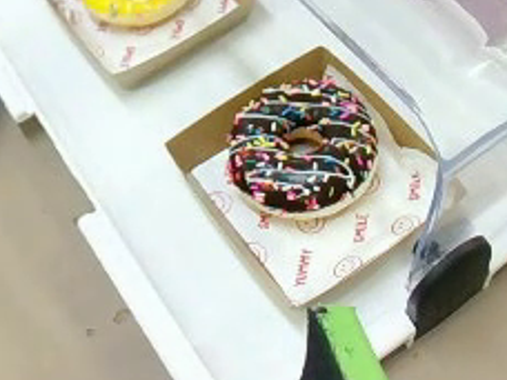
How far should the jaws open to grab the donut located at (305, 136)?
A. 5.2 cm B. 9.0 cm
B
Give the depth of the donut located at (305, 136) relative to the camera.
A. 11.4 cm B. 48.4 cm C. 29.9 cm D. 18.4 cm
B
